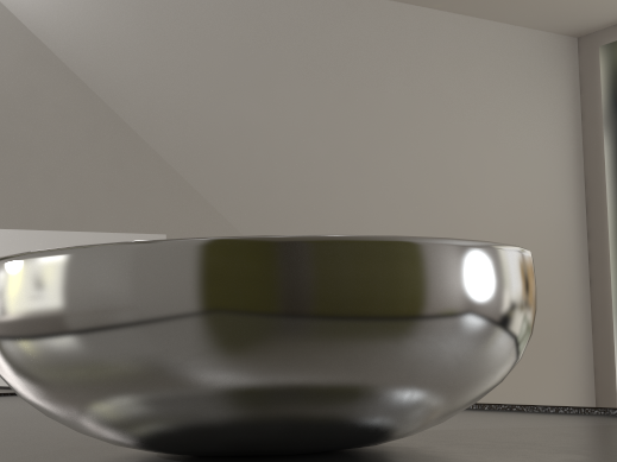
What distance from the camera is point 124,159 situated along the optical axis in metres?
3.97

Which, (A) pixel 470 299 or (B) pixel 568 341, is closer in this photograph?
(A) pixel 470 299

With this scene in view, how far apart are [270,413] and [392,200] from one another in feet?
13.8

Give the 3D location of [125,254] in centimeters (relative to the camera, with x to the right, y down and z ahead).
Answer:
(-8, 1, 47)

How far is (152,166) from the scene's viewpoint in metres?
4.04

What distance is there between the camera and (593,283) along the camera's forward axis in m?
5.25

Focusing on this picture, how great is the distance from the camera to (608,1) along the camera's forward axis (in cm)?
486

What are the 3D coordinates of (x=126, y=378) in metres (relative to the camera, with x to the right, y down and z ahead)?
(-0.08, 0.07, 0.47)

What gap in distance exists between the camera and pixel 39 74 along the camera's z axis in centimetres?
384

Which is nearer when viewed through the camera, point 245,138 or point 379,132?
point 245,138

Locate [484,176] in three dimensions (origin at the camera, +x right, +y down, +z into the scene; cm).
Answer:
(83, -26, 496)

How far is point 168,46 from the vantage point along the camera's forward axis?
4.13 m

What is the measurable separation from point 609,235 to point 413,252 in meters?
4.89

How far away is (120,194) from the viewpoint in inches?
156

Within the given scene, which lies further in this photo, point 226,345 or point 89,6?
point 89,6

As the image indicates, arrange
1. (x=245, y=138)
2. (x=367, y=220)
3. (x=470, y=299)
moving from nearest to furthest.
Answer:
(x=470, y=299) < (x=245, y=138) < (x=367, y=220)

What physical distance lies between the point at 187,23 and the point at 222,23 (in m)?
0.16

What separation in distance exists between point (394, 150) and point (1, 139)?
68.7 inches

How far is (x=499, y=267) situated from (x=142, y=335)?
176 mm

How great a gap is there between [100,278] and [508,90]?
15.8 feet

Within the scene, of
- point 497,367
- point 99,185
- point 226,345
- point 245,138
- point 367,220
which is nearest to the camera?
point 226,345

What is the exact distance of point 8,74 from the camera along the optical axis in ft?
12.4

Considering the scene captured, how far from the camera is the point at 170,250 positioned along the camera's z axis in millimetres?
461
